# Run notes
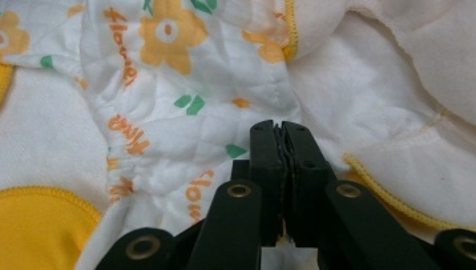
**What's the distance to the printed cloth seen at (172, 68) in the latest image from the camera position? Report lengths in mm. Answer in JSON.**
{"estimate_mm": 98}

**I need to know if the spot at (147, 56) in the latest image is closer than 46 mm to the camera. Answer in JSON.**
{"estimate": false}

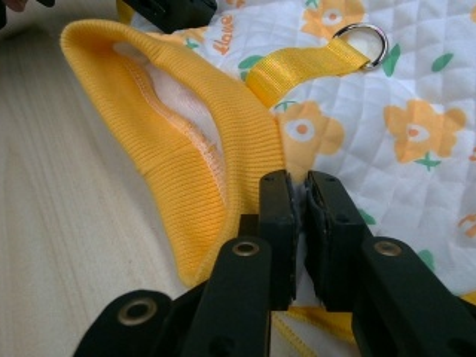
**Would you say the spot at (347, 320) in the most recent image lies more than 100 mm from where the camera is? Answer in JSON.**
{"estimate": false}

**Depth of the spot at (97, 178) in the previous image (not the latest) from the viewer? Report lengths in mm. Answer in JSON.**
{"estimate_mm": 98}

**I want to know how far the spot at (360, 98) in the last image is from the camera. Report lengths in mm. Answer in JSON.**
{"estimate_mm": 105}

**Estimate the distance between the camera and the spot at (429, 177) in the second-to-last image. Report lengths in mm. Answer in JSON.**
{"estimate_mm": 112}

